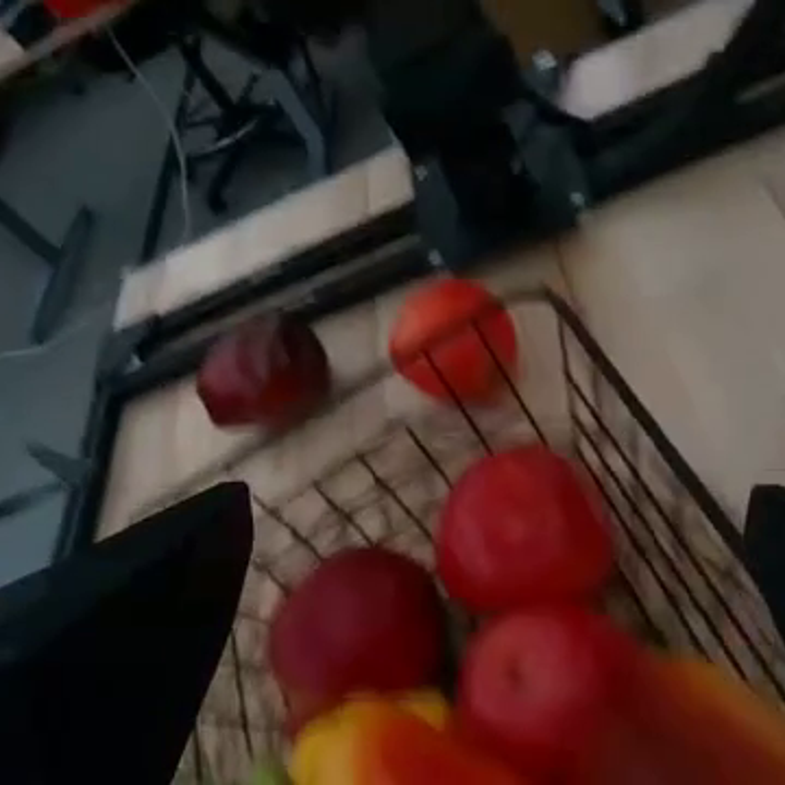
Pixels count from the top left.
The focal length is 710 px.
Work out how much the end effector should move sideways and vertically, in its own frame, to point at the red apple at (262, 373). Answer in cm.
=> 13.4 cm to the left, then 8.7 cm down
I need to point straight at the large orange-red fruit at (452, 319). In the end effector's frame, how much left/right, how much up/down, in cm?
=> 1.0 cm to the left, then 4.0 cm down
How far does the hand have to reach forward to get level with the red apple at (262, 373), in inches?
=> approximately 13.6 in
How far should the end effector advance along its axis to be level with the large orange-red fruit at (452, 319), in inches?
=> approximately 11.8 in
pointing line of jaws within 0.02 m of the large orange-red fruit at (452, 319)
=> no
